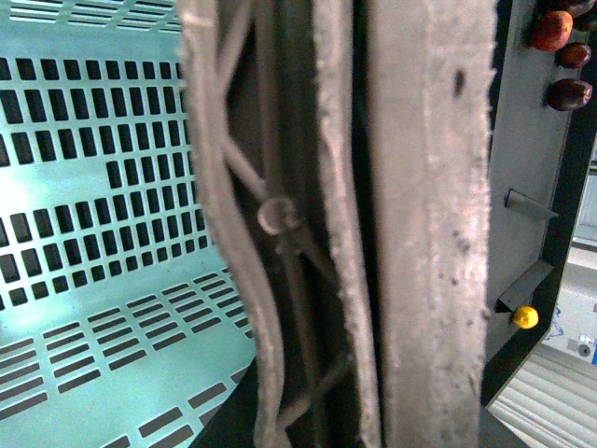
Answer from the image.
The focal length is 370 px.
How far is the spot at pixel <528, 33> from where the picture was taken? approx. 797 millimeters
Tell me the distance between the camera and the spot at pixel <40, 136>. approx. 254 millimeters
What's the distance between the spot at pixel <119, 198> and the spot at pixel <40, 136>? approx. 68 millimeters
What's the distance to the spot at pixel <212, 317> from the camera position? approx. 298 millimeters
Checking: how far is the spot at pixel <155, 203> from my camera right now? approx. 317 millimeters
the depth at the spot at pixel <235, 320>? approx. 295 millimeters
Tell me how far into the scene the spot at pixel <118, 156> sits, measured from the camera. approx. 289 millimeters
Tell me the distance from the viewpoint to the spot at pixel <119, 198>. approx. 299 millimeters
